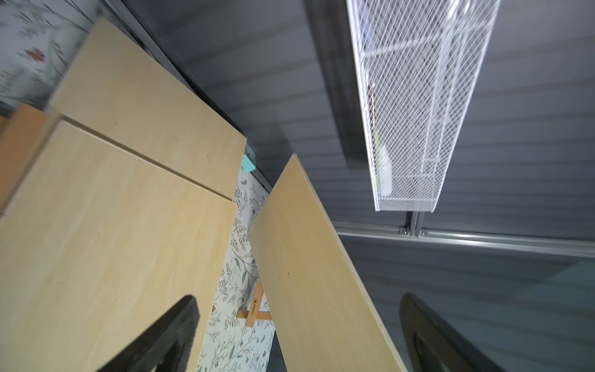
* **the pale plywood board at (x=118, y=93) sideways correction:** Left: 10 inches
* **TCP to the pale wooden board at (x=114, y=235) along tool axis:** 6 inches
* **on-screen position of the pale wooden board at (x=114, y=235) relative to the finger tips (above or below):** Above
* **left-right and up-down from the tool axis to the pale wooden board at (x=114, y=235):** Left: 9 inches and down: 4 inches
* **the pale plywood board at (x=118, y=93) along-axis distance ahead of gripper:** 10 inches
